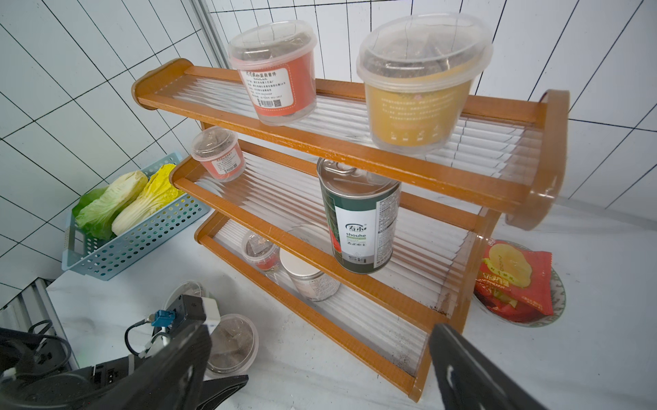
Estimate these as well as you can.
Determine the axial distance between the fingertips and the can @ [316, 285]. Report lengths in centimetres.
For the fingertips to be even with the can @ [316, 285], the arm must advance 19.8 centimetres.

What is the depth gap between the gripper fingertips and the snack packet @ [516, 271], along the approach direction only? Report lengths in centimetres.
The snack packet @ [516, 271] lies ahead of the gripper tips, along the gripper axis, by 19.4 centimetres.

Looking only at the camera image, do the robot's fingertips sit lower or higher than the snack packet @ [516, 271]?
The robot's fingertips are lower in the camera image.

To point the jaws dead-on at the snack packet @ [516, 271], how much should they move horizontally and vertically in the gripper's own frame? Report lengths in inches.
The in-plane displacement from the gripper axis to the snack packet @ [516, 271] amounts to 11.0 inches right and 5.4 inches down.

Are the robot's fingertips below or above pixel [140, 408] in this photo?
The robot's fingertips appear above pixel [140, 408] in the photo.

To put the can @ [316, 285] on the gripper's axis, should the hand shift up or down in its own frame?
For pointing at the can @ [316, 285], the required vertical shift in the gripper's frame is down.

